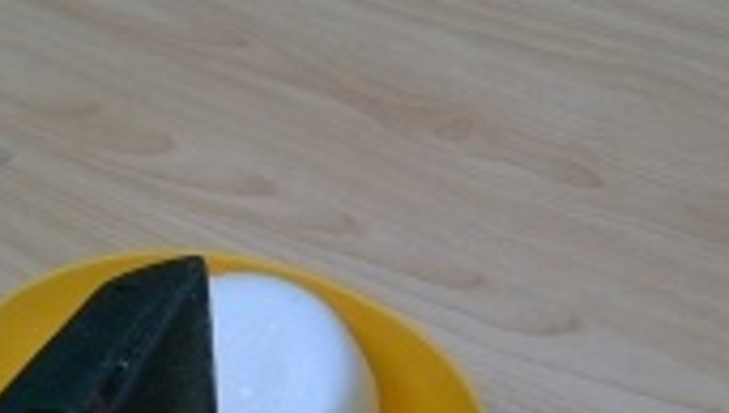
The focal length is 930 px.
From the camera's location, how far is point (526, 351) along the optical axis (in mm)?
263

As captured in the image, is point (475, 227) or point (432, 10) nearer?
point (475, 227)

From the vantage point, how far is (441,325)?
274 millimetres

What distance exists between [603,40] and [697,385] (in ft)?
0.534

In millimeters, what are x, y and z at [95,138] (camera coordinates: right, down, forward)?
(-100, -25, 358)

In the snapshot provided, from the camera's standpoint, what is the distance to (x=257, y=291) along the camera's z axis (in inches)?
8.23

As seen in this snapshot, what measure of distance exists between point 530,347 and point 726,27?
0.174m

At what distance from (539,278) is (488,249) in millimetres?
20

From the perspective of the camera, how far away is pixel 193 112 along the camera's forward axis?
1.188 ft

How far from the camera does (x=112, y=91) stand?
1.236 feet

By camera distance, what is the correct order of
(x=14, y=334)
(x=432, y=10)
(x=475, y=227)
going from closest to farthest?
(x=14, y=334) < (x=475, y=227) < (x=432, y=10)

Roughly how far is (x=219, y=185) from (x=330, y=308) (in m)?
0.134

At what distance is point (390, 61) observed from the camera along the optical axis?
1.218 ft

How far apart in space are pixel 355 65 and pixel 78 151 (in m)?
0.110

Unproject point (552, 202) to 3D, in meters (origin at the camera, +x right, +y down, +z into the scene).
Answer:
(0.062, -0.001, 0.305)

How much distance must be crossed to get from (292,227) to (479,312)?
0.073 meters

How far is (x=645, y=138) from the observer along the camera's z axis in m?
0.322

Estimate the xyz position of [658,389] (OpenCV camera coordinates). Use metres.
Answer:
(0.081, 0.051, 0.249)

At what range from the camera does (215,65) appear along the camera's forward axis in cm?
38.1

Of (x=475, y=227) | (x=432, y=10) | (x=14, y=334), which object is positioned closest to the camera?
(x=14, y=334)

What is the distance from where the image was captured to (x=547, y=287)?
11.01 inches

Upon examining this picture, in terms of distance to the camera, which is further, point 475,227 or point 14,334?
point 475,227
